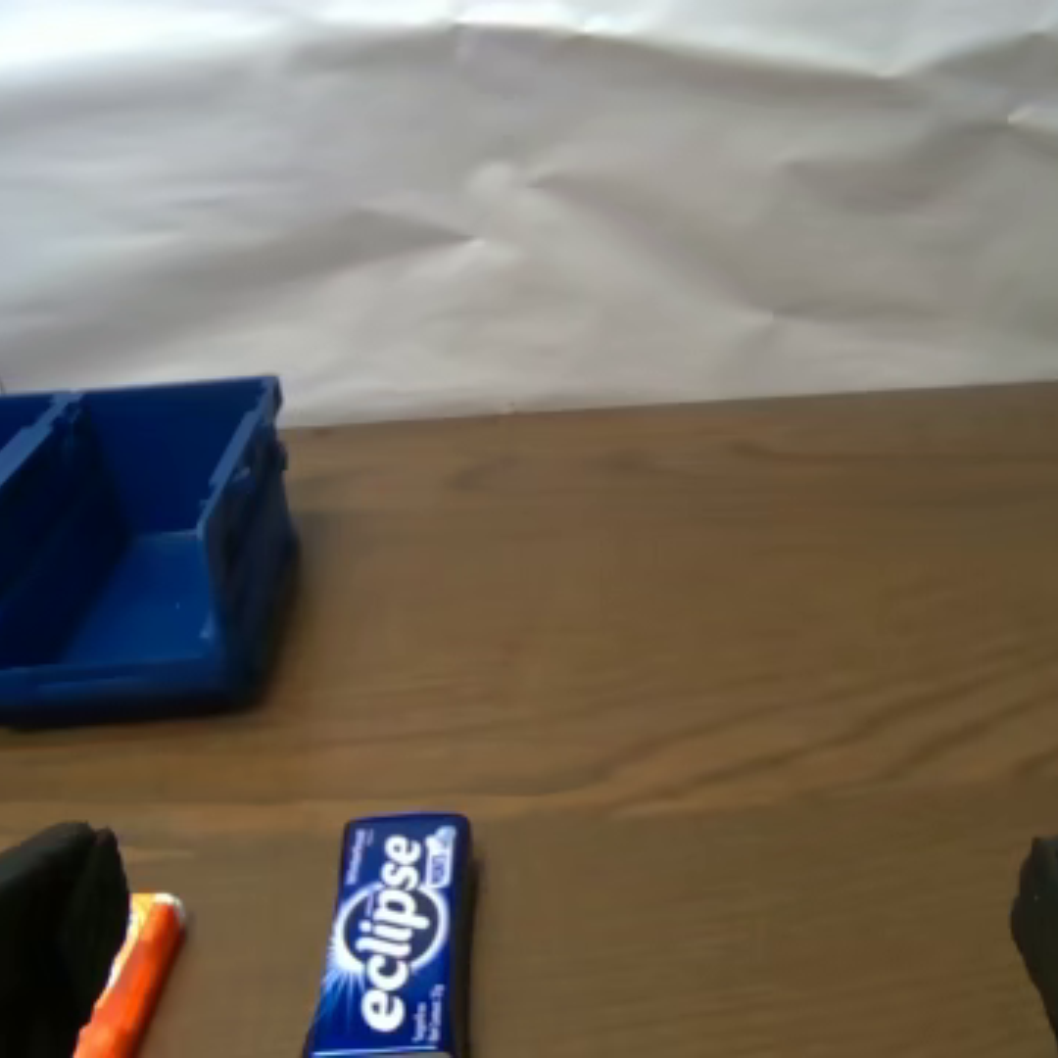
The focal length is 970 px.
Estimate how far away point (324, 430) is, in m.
0.605
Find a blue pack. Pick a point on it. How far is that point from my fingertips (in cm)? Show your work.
Where the fingertips would meet: at (582, 834), depth ≈ 9.9 cm
Blue pack: at (392, 1003), depth ≈ 24.6 cm
Forward = object depth - fingertip depth = 24.6 - 9.9 = 14.7 cm
Right of the fingertips ≈ -4.8 cm
Down from the fingertips ≈ 8.9 cm
Distance = √(forward² + right² + down²) = √(14.7² + (-4.8)² + 8.9²) = 17.8 cm
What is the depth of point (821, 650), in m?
0.400
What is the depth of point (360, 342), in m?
0.570
